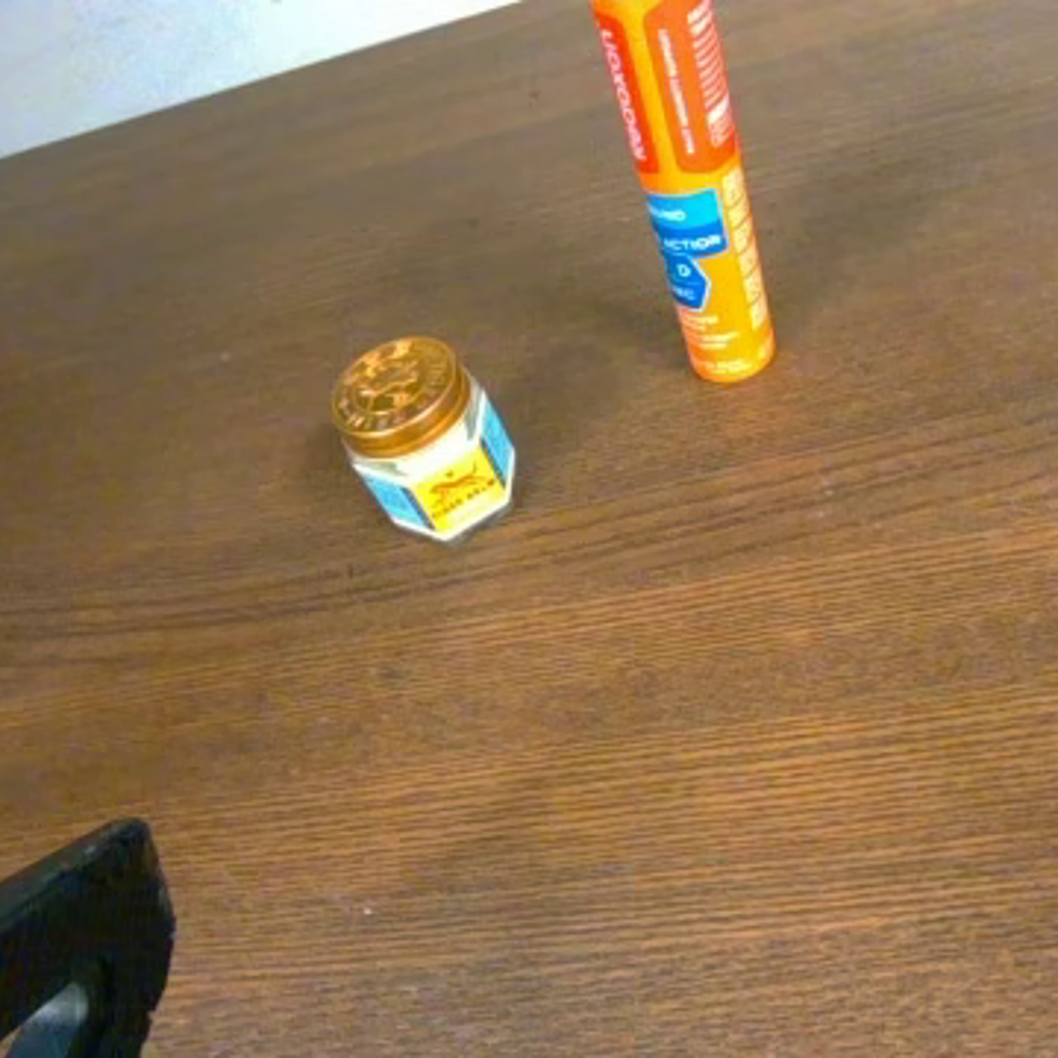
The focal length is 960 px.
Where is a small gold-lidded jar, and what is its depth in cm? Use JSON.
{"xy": [415, 415], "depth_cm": 26.1}
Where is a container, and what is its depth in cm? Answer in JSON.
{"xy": [683, 174], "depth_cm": 25.0}
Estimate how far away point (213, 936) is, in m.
0.233
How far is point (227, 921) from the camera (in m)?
0.234
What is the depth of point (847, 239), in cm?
33.5
